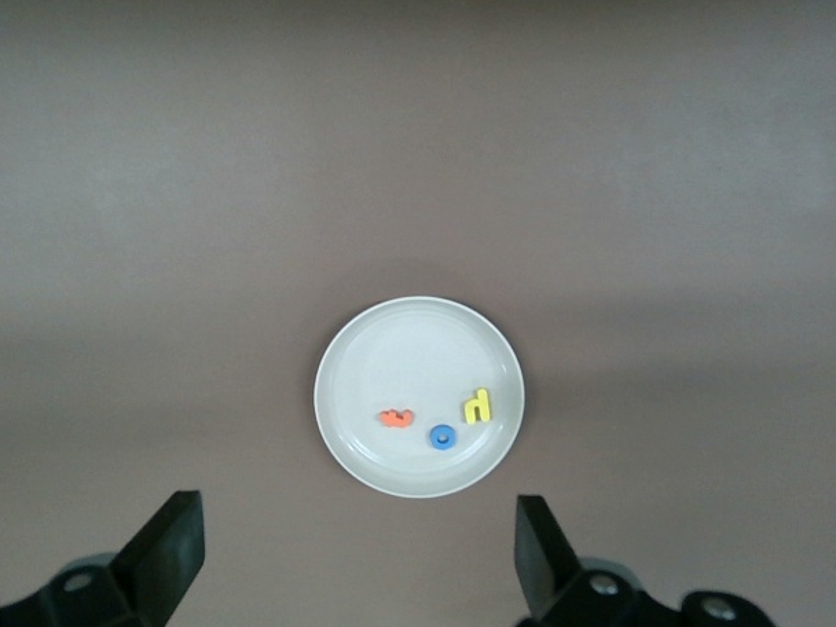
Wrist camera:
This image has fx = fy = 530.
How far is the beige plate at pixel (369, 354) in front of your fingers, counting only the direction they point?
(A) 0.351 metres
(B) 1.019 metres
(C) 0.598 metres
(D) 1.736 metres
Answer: (A) 0.351 metres
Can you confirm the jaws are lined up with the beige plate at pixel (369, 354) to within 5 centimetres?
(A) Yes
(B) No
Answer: (A) Yes
